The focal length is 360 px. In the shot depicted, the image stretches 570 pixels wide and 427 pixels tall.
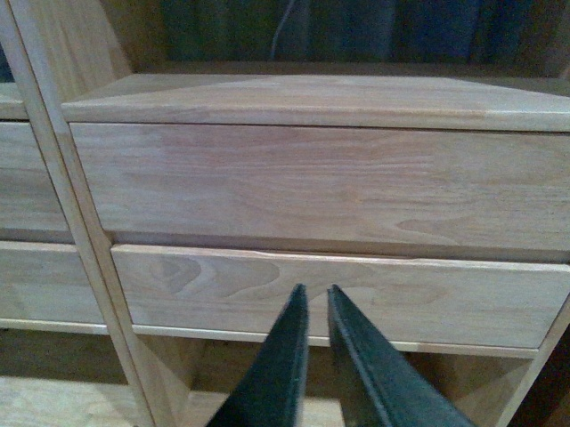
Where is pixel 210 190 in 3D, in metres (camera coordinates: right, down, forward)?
(-0.080, -0.029, 0.383)

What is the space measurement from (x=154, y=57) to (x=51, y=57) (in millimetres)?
242

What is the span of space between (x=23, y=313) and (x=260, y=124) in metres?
0.474

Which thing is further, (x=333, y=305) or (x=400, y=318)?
(x=400, y=318)

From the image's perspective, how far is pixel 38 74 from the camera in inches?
12.91

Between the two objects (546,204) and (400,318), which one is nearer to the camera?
(546,204)

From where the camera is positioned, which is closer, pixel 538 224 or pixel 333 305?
pixel 333 305

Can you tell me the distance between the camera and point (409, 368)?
2.66 inches

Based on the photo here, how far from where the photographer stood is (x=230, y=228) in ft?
1.346

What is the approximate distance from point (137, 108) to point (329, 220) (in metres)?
0.226

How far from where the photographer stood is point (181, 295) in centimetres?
48.0

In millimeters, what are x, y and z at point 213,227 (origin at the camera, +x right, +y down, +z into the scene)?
(-83, 11, 411)

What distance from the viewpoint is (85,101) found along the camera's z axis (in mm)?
352

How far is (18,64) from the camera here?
0.323 m

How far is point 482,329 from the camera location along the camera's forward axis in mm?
466

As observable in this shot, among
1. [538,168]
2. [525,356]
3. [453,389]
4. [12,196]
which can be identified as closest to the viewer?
[538,168]

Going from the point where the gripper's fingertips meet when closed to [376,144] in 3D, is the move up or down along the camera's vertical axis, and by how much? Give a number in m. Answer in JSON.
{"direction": "up", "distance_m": 0.092}

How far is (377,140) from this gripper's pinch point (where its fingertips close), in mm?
267

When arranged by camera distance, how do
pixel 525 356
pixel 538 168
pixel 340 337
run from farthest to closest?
1. pixel 525 356
2. pixel 538 168
3. pixel 340 337

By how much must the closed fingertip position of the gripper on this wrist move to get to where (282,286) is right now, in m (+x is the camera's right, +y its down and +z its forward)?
(-0.011, 0.065, 0.351)

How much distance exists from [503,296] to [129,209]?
461mm

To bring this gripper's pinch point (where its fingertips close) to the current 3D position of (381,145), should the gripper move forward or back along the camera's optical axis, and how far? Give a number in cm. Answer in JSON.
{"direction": "forward", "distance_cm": 23.8}

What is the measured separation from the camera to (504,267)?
41.0 centimetres

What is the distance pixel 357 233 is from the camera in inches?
15.70

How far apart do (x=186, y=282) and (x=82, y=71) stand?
0.891 ft

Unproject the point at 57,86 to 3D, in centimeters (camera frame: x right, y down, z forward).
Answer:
(-22.0, -12.7, 33.9)

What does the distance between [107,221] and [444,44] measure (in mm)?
644
